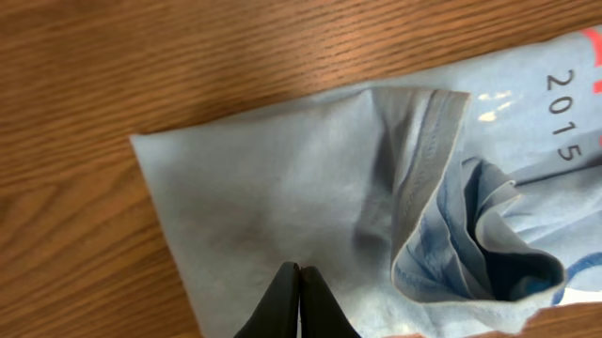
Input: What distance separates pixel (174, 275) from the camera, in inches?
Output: 7.6in.
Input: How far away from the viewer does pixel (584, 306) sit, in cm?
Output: 21.6cm.
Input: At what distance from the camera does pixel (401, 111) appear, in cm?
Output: 15.9cm.
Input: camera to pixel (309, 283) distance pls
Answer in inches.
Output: 3.1in.
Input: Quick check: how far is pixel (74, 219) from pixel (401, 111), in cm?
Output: 20.0cm.
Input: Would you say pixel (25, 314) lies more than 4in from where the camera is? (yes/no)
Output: Yes.
